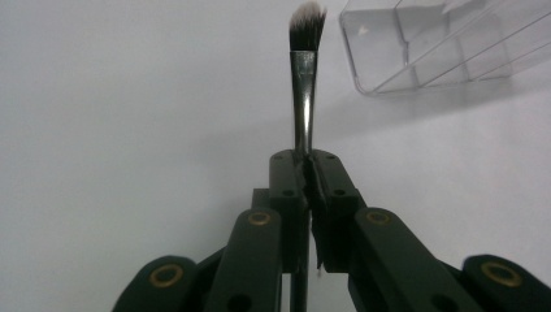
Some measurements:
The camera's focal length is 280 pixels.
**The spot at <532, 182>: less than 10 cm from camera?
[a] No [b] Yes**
a

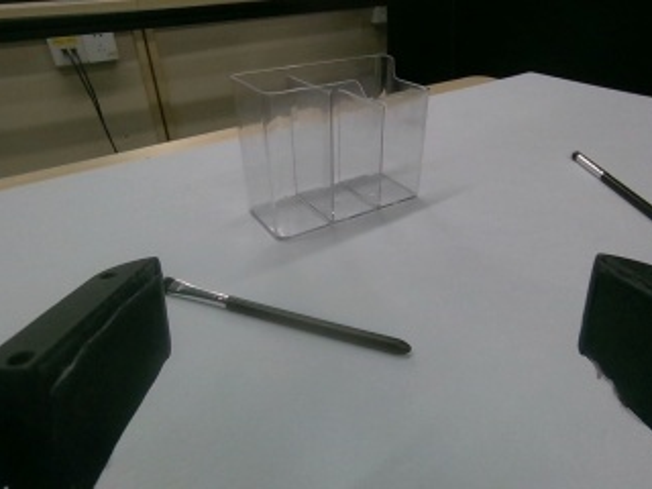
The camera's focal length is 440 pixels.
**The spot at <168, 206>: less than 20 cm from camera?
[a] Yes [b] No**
b

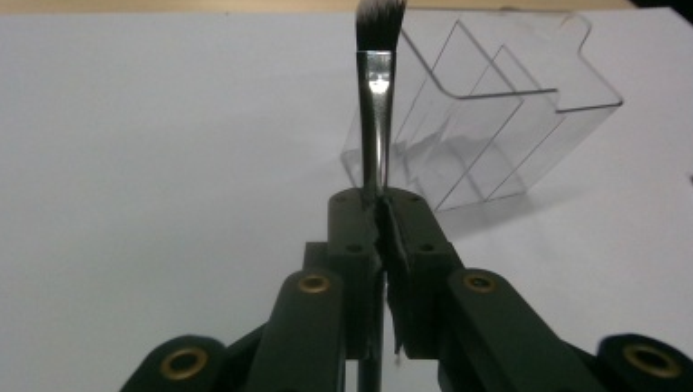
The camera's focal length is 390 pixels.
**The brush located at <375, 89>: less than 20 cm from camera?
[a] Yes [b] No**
a

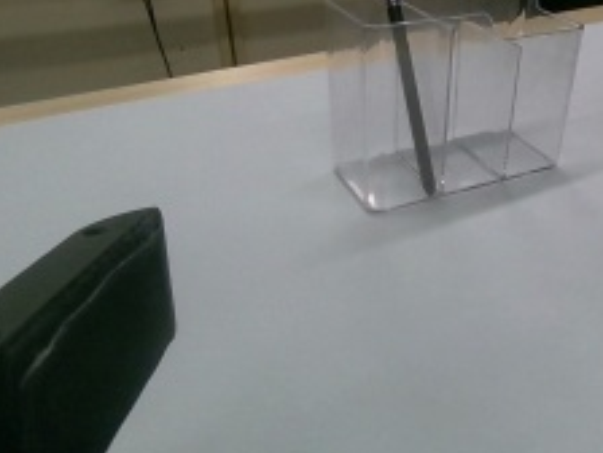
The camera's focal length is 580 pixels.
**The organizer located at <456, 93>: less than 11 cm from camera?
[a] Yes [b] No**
b

